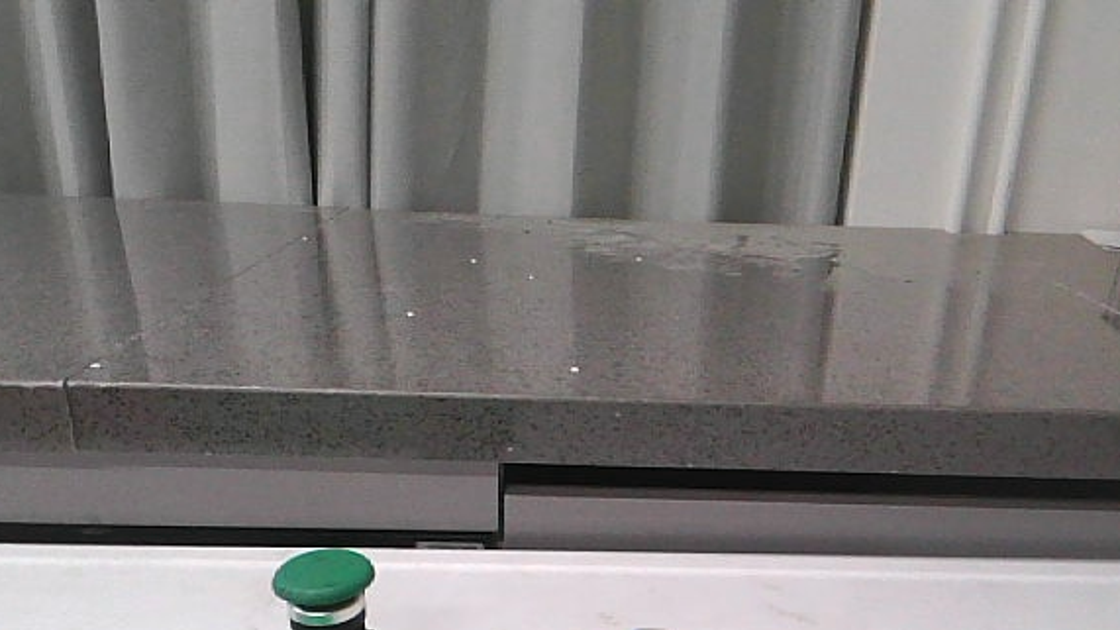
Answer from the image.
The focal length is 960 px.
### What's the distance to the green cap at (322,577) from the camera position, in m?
0.383 m

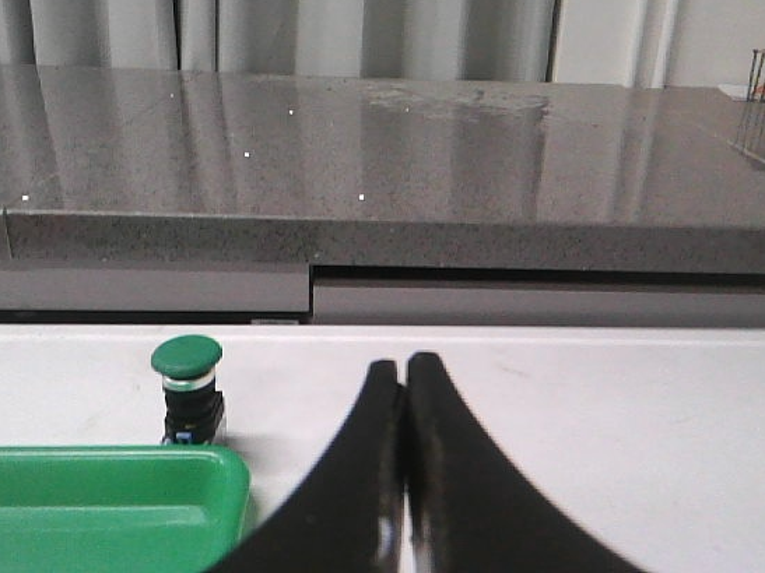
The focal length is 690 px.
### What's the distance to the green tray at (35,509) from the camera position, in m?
0.384 m

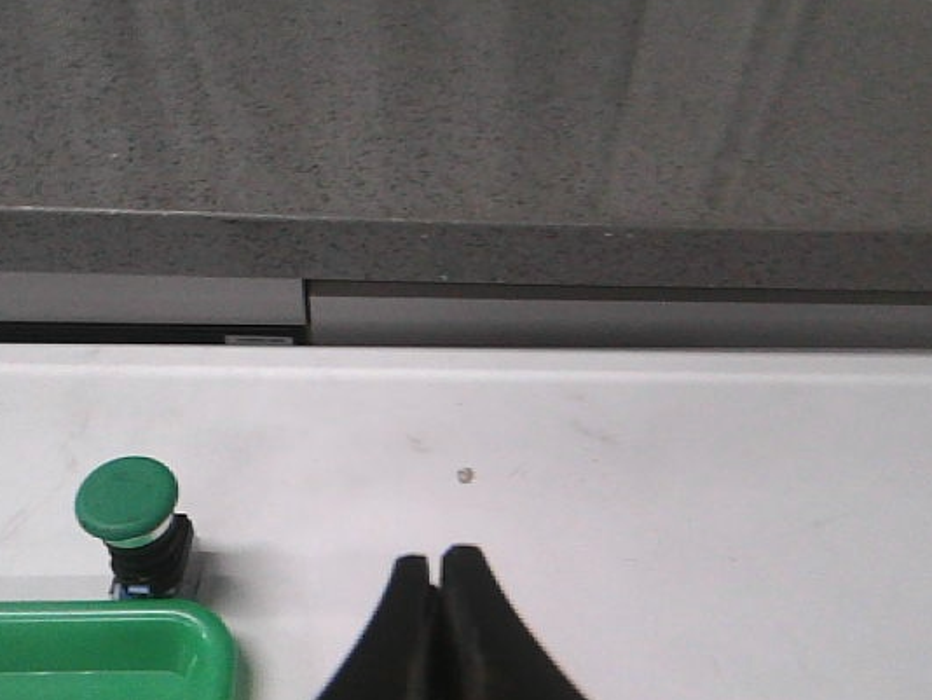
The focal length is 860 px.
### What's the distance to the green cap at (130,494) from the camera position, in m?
0.339 m

